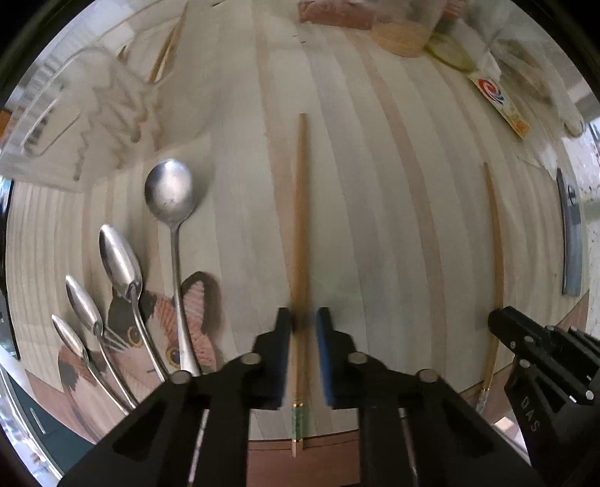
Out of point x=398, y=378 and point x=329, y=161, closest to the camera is point x=398, y=378.
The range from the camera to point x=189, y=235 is 12 centimetres.
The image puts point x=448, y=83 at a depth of 13 centimetres.
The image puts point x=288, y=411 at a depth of 12 centimetres.
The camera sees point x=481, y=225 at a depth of 13 centimetres.
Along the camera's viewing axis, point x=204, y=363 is 12 centimetres out.
